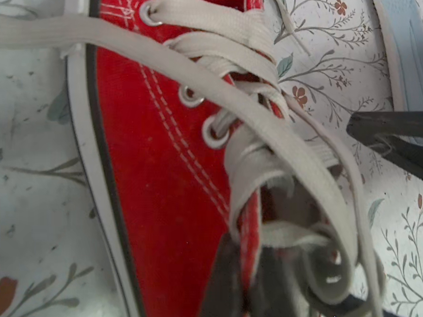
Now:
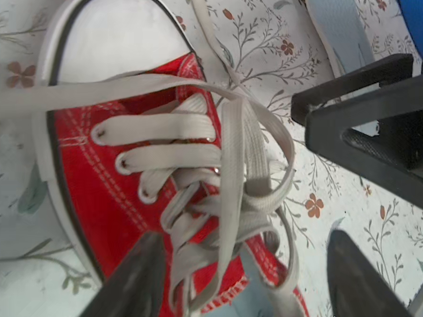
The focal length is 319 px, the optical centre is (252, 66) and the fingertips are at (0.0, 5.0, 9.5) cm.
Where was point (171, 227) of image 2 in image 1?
[223, 136]
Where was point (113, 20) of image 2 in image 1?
out of view
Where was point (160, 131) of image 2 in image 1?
[225, 26]
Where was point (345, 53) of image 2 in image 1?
[397, 27]
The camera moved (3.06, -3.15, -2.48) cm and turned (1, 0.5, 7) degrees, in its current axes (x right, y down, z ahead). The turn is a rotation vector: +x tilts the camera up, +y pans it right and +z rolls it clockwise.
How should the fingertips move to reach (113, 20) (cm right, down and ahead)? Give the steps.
Same point in image 1: out of view, so can't triangulate
Estimated depth ≈ 16.0 cm
Right of the camera = (x - centre x) * depth / focal length = (113 - 252) * 16.0 / 319 = -7.0 cm
Down from the camera = (y - centre y) * depth / focal length = (20 - 66) * 16.0 / 319 = -2.3 cm
From the fingertips = (right, down, depth) - fingertips = (-7.0, -2.3, 16.0) - (0.0, 5.0, 9.5) = (-7.0, -7.3, 6.5) cm
Between the fingers? no
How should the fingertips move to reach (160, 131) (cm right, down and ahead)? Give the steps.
Same point in image 1: (225, 26)
Lens distortion: small, but non-square pixels can throw off triangulation
Estimated depth ≈ 14.6 cm
Right of the camera ≈ -4.2 cm
Down from the camera ≈ 2.8 cm
From the fingertips = (right, down, depth) - fingertips = (-4.2, 2.8, 14.6) - (0.0, 5.0, 9.5) = (-4.2, -2.2, 5.1) cm
Between the fingers? no
